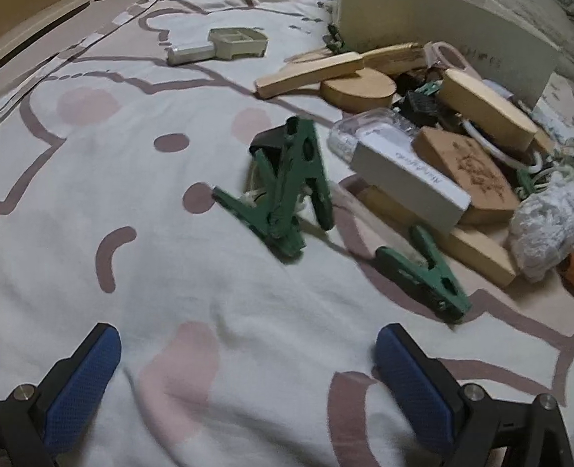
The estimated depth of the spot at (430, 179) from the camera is 138 mm.
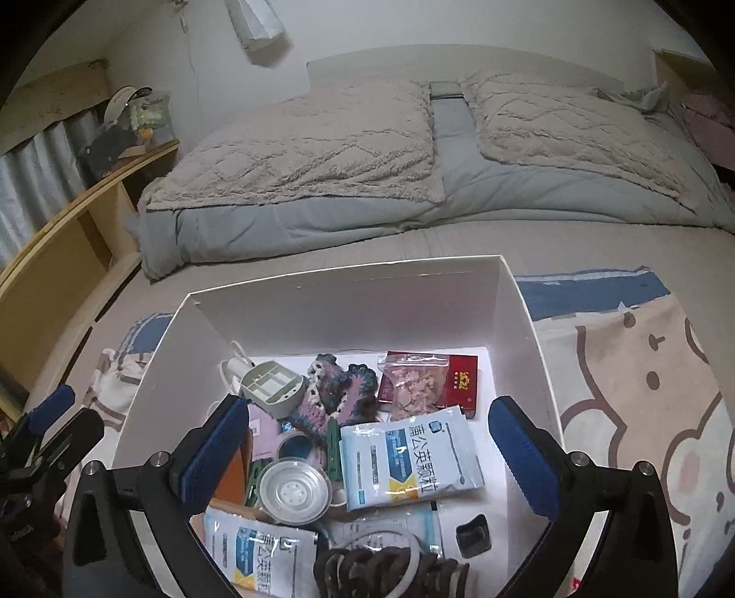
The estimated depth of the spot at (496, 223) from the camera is 496 mm.
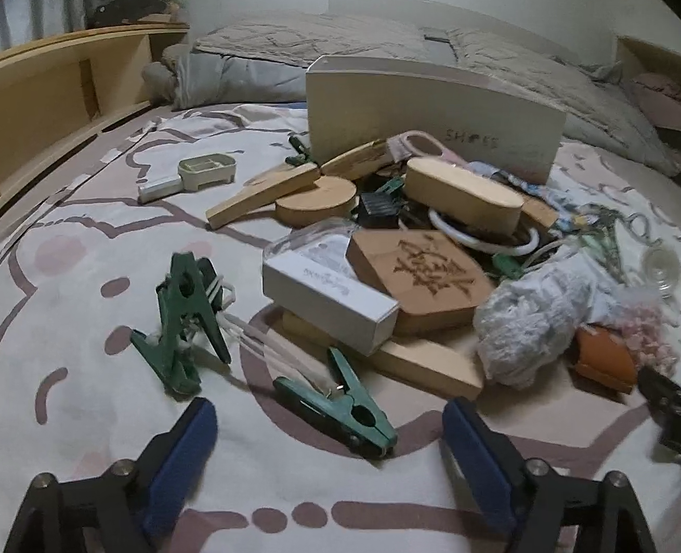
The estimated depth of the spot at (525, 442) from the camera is 105 mm.
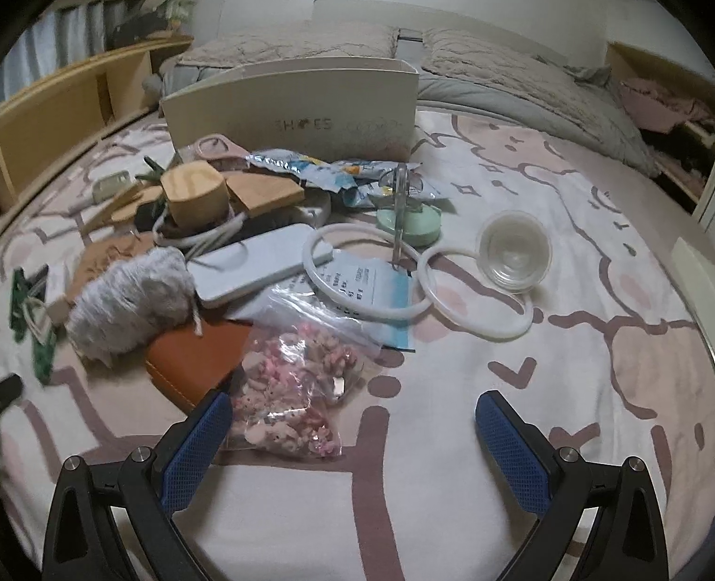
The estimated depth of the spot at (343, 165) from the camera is 266 mm.
